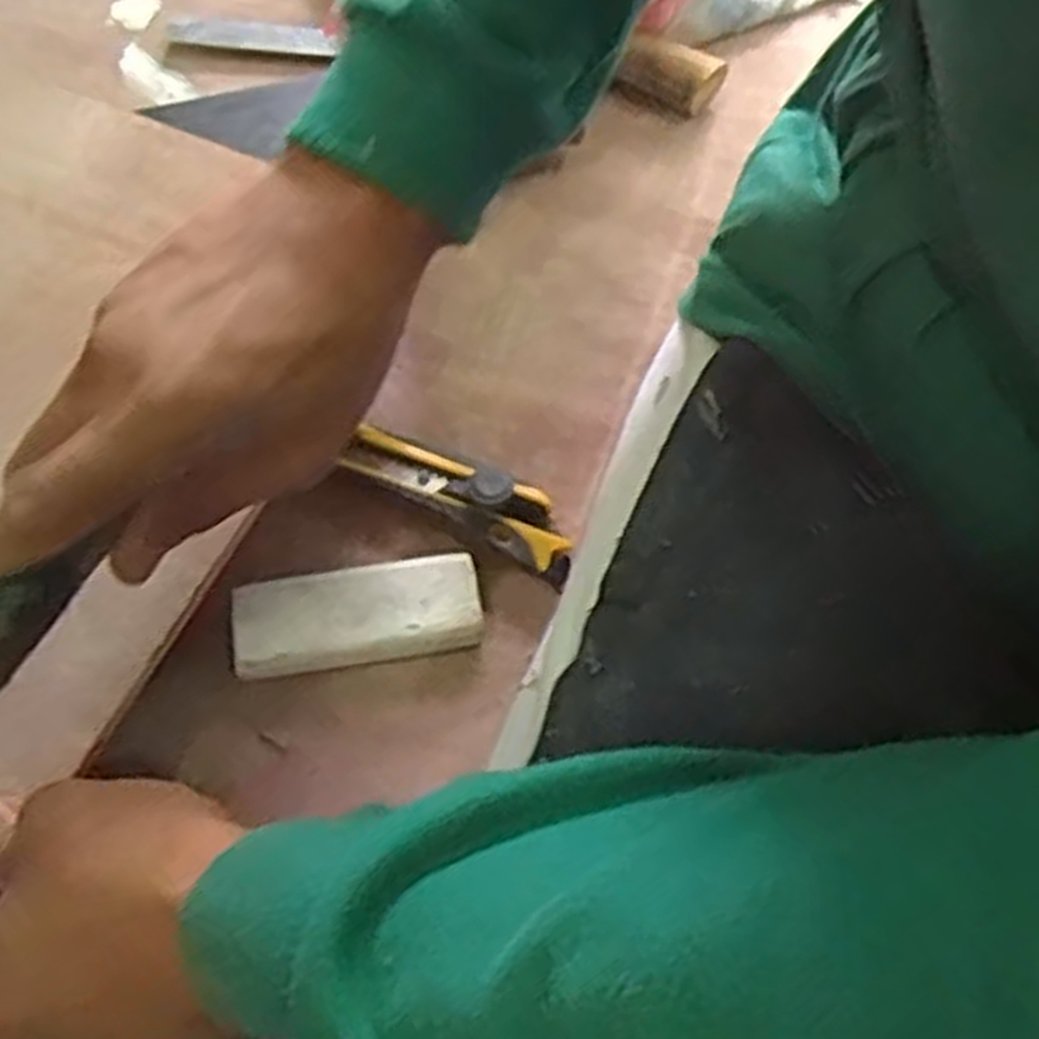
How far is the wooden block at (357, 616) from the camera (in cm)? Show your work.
Edge pixels: (230, 635), (481, 598)
Physical size ≈ 10.8 cm
Apparent size = sqrt((481 - 230)^2 + (635 - 598)^2) = 254 px
Focal length ≈ 1110 px
Depth = focal length * physical size / apparent size = 1110 * 10.8 / 254 = 47.2 cm
